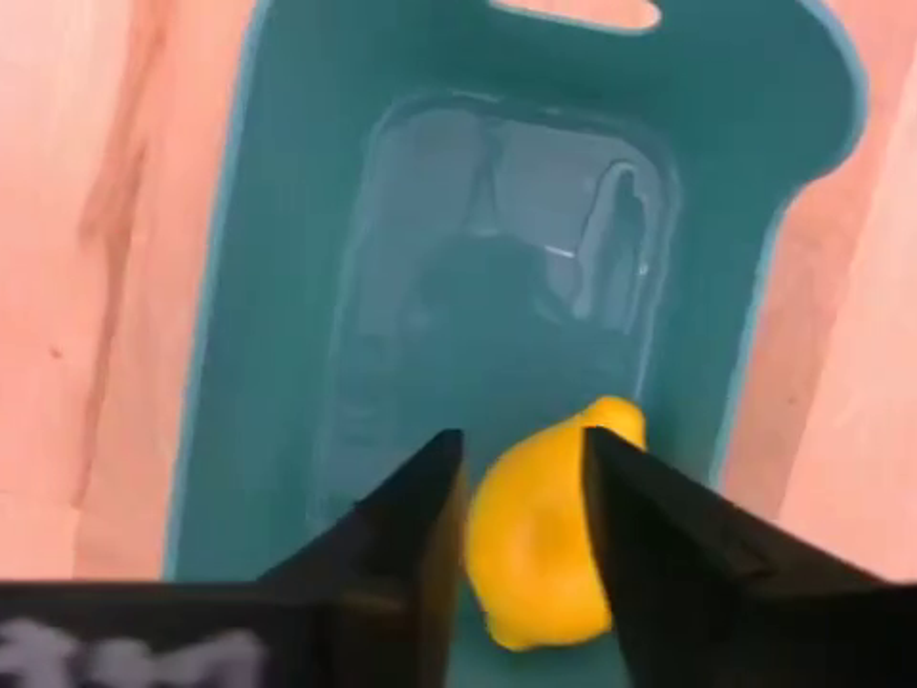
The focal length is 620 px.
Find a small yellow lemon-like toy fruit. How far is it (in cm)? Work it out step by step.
Pixel: (539, 526)
Edges: (524, 651), (567, 418)
Size in pixels = sqrt((567 - 524)^2 + (651 - 418)^2) = 237 px
Physical size ≈ 5.5 cm
Depth = focal length * physical size / size in pixels = 620 * 5.5 / 237 = 14.4 cm
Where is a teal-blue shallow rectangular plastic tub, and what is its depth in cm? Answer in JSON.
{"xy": [287, 344], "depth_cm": 14.9}
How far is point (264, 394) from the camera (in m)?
0.140
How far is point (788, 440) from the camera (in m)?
0.177
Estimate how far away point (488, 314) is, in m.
0.170
